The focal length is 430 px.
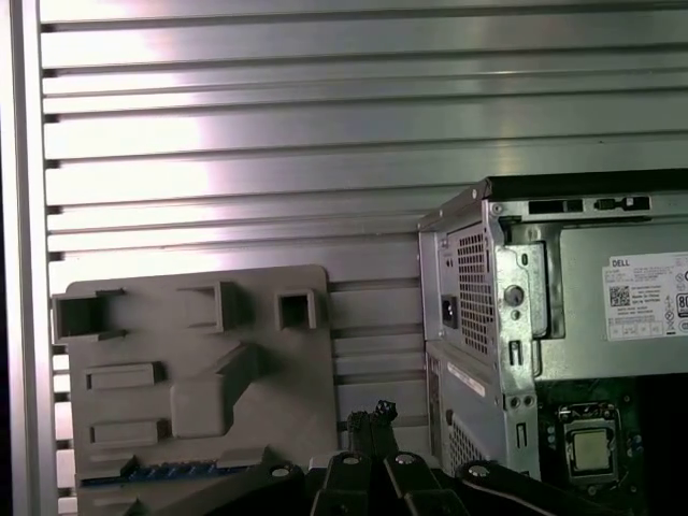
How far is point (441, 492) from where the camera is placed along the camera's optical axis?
0.091m

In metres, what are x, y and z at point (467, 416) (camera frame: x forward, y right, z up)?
(0.251, 0.074, -0.090)

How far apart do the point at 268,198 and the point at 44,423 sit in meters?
0.267

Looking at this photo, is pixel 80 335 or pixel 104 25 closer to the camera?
pixel 80 335

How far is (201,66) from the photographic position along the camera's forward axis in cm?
36.7

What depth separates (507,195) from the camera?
0.659ft

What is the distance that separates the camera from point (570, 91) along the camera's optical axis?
37.5cm

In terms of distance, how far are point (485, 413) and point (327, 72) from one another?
29.9cm

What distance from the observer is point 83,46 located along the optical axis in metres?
0.365

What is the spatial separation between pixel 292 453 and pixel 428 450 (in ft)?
0.377

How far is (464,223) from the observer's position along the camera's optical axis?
275mm

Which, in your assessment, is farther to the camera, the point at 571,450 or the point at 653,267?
the point at 571,450

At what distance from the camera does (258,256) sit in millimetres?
363

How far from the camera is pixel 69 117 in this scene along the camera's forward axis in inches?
14.31

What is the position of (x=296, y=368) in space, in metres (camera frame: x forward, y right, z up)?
(0.356, -0.039, -0.087)

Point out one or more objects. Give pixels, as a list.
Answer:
- grey holder block (194, 366)

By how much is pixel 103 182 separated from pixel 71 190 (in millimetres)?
28

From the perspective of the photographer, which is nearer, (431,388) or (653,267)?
(653,267)
